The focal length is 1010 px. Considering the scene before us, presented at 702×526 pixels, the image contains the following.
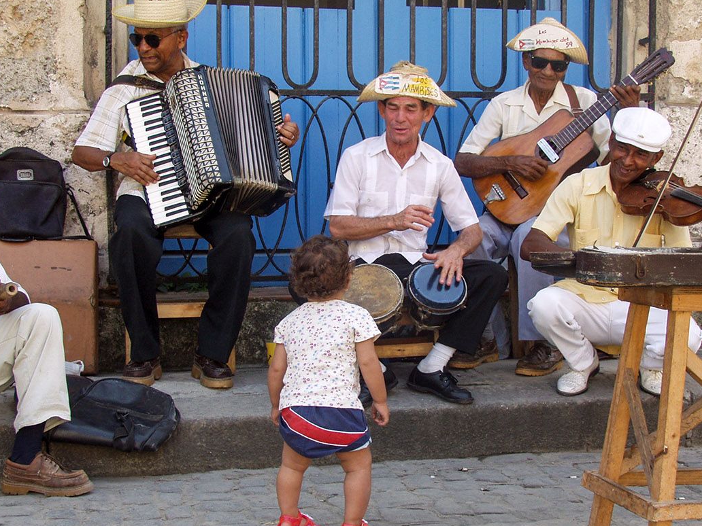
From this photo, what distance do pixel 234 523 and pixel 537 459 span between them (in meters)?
1.41

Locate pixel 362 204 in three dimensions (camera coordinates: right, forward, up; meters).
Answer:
(0.05, 4.57, 0.27)

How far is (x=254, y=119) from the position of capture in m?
4.42

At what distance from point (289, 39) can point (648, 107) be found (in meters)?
1.93

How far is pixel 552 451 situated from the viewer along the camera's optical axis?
169 inches

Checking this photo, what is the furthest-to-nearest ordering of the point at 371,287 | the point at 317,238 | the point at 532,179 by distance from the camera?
1. the point at 532,179
2. the point at 371,287
3. the point at 317,238

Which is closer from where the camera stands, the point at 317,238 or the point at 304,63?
the point at 317,238

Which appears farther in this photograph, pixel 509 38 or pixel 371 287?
pixel 509 38

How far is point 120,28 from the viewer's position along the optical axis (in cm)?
502

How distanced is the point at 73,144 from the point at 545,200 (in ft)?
7.48

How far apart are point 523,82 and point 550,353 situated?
1.69m

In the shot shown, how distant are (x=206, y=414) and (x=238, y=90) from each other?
144 cm

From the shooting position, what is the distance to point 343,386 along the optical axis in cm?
313

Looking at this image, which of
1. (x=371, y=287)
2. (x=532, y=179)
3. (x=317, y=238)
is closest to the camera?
(x=317, y=238)

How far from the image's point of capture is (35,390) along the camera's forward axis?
11.9ft

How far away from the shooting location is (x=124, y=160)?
14.3ft

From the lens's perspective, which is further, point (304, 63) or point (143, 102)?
point (304, 63)

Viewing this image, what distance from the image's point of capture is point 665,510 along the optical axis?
2808 millimetres

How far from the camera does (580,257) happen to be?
284 cm

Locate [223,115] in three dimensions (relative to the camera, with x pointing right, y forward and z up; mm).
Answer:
(-544, 4317, 628)

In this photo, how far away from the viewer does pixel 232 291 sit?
14.2 ft

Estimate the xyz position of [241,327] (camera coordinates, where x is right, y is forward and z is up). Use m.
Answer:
(-0.54, 4.97, -0.32)

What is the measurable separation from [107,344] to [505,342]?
1.96 m
